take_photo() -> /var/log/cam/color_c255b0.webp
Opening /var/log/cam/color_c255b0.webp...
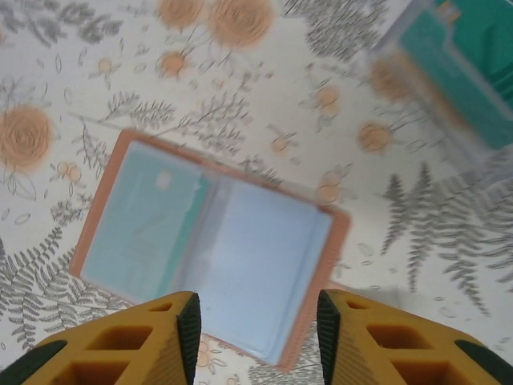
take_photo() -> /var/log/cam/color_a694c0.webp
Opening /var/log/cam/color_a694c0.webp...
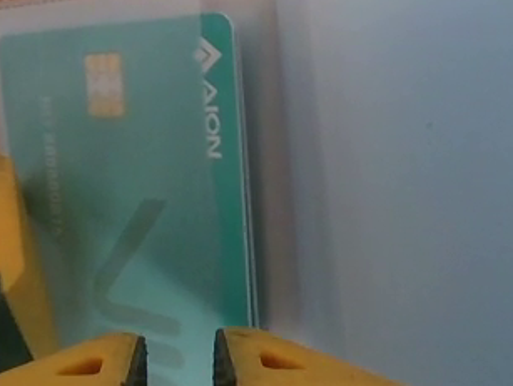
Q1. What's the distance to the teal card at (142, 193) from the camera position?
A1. 0.114 m

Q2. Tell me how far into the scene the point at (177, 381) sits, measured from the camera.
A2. 0.121 m

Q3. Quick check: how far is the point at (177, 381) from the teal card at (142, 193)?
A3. 0.035 m

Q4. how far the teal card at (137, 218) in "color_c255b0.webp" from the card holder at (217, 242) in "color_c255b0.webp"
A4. 0.058 m

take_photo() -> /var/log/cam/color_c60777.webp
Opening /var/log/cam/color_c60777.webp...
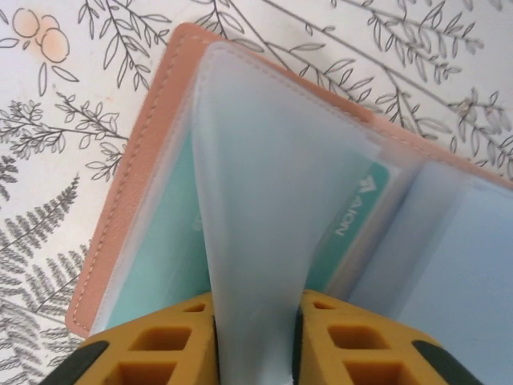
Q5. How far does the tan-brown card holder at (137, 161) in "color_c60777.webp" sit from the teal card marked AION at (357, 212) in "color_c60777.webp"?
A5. 0.067 m

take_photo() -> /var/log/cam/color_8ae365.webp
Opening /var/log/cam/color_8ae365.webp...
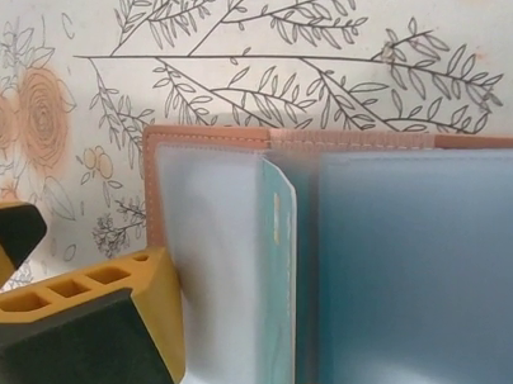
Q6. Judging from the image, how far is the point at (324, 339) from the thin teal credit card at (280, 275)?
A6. 0.023 m

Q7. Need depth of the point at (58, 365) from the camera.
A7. 0.112 m

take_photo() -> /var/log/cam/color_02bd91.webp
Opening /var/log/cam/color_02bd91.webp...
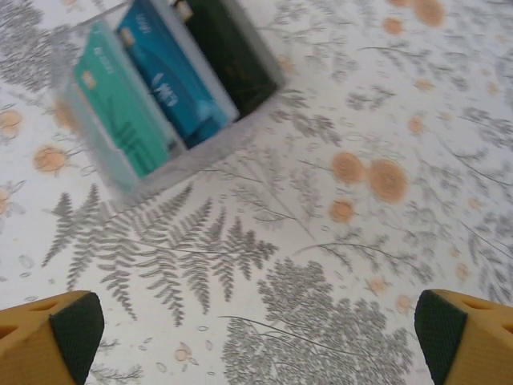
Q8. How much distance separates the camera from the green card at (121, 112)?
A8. 0.199 m

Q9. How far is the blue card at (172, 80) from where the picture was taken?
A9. 0.196 m

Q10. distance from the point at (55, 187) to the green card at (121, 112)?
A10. 0.071 m

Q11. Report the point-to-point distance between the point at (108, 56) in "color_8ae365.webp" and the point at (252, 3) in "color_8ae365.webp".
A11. 0.068 m

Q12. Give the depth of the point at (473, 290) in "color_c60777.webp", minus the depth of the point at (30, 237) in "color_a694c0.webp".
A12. -0.025 m

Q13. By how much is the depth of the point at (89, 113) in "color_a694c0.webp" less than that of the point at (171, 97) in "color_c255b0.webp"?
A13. 0.095 m

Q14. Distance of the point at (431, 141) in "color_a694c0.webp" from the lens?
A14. 0.097 m

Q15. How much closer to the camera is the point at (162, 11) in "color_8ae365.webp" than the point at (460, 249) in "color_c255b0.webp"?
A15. 0.024 m

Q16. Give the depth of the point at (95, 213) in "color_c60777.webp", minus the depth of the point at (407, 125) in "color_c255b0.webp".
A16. -0.091 m

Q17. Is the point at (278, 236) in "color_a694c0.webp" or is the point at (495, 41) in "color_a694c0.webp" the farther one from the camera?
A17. the point at (278, 236) in "color_a694c0.webp"

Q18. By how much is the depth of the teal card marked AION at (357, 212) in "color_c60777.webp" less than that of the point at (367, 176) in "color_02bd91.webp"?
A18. 0.188 m

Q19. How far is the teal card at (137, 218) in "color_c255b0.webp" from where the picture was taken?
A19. 0.209 m

